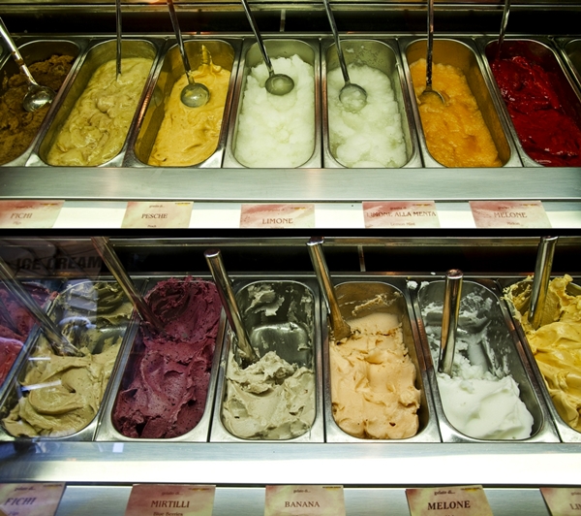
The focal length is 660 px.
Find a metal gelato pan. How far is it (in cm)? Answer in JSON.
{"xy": [276, 371], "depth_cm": 111.1}
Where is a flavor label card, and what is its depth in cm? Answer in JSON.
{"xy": [448, 501], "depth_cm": 88.0}
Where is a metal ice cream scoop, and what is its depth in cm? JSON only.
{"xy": [229, 304], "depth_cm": 104.1}
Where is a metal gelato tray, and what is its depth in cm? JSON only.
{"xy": [480, 352], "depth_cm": 117.8}
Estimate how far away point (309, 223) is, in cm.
93.7
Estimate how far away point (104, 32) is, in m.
1.42
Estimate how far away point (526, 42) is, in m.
1.31
